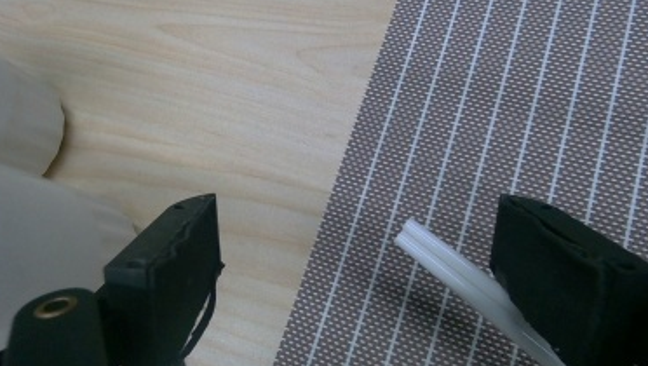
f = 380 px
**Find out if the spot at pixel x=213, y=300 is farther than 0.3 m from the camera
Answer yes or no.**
No.

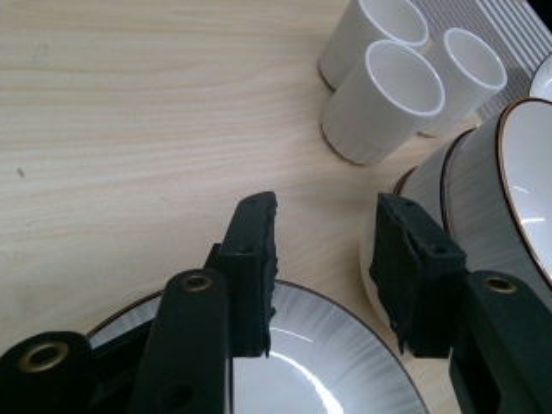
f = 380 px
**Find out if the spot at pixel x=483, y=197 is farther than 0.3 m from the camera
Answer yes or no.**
No.

